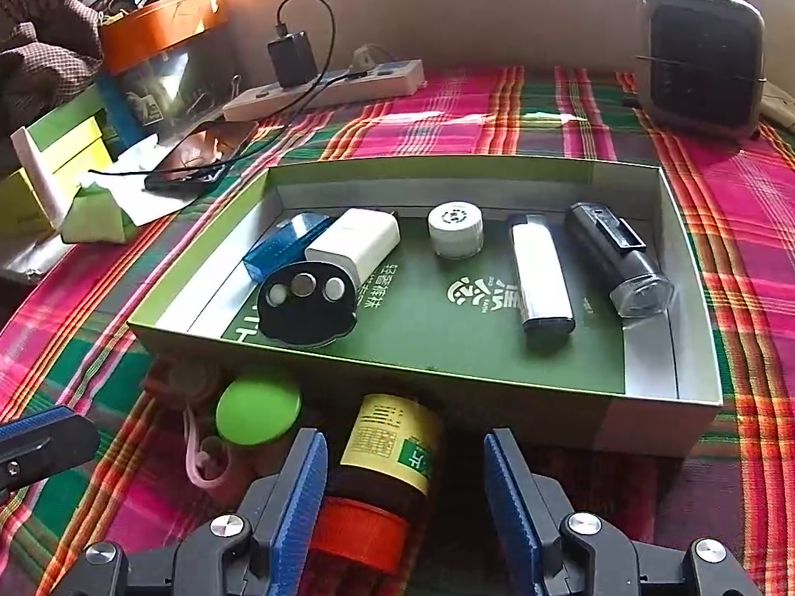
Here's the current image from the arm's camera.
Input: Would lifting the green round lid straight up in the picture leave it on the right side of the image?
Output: no
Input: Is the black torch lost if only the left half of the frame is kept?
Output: yes
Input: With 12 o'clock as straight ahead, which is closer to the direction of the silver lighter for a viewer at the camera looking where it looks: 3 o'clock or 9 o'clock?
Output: 3 o'clock
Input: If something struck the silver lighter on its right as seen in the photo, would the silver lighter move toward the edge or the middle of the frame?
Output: the middle
